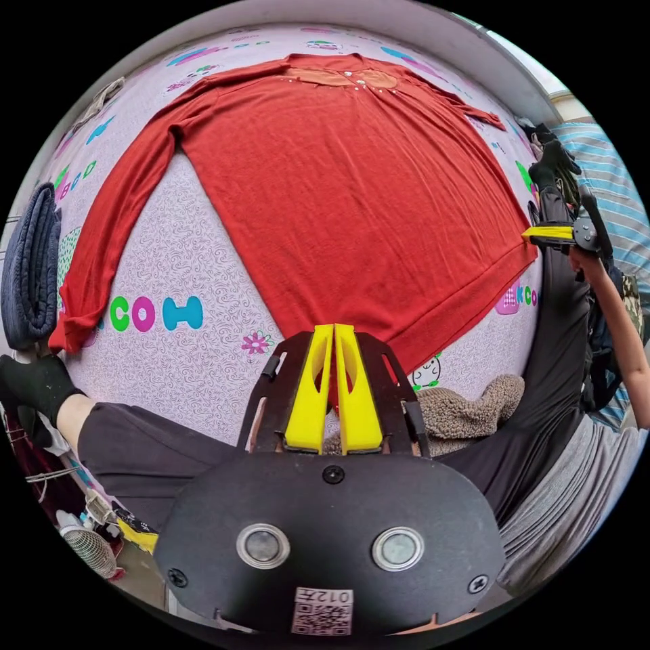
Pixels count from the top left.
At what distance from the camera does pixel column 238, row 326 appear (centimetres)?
15.6 cm
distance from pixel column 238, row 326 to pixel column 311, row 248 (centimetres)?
9.3 cm
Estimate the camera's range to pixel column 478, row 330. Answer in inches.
8.2 in
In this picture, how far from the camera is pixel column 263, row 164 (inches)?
5.5 in
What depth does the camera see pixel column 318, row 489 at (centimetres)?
4.3 cm
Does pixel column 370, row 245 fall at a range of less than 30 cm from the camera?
Yes
